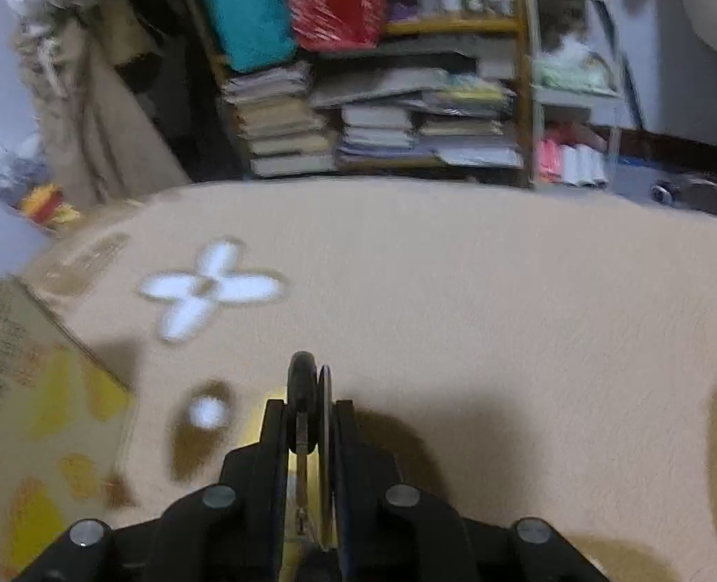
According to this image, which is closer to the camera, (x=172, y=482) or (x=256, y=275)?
(x=172, y=482)

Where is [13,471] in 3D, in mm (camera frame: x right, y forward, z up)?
(-135, 118, -72)

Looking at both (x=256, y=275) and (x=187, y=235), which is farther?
(x=187, y=235)

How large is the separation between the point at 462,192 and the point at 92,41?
89.1 cm

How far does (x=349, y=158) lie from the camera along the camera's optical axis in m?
0.969

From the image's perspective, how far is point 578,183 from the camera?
0.855 metres

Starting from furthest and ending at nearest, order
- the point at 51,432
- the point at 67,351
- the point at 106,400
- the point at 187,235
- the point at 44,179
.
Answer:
1. the point at 44,179
2. the point at 187,235
3. the point at 106,400
4. the point at 67,351
5. the point at 51,432

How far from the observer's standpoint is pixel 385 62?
2.838 feet

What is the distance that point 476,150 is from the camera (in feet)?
3.007

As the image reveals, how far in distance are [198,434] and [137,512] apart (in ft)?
0.178

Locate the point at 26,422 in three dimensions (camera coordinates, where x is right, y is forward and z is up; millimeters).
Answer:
(-137, 133, -55)

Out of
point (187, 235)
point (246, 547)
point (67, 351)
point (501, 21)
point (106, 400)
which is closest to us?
point (246, 547)

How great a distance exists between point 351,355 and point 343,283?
0.055 m

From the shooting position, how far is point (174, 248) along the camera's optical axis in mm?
325

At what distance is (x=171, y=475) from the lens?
18.7 cm

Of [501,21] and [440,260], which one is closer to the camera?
[440,260]

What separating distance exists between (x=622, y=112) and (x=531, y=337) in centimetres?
110.5

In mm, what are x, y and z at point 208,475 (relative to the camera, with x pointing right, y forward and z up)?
(-71, 186, -90)

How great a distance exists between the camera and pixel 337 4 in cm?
64.2

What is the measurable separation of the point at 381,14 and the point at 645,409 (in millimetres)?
761

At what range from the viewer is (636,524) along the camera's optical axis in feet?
0.456

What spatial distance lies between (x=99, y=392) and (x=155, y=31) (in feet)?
3.271

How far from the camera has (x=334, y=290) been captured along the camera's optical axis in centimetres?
26.1
